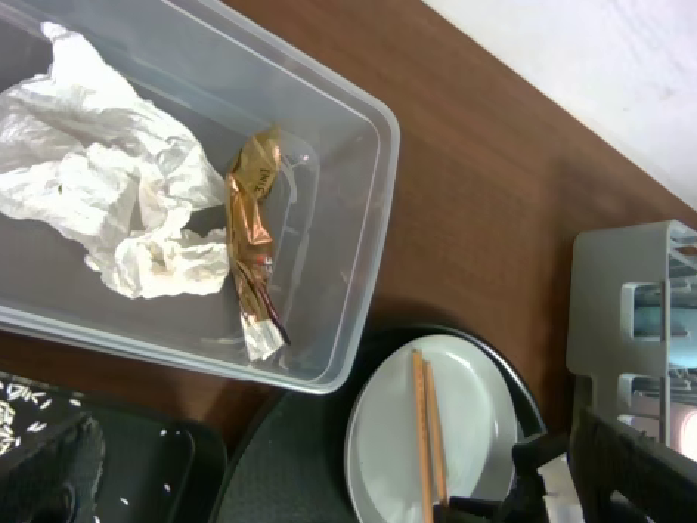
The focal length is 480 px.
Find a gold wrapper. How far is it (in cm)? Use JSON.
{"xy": [248, 182], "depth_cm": 32.8}
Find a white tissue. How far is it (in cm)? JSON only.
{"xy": [81, 154], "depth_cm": 26.2}
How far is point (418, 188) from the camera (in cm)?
45.9
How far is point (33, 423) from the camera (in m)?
0.276
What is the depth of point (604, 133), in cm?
63.4
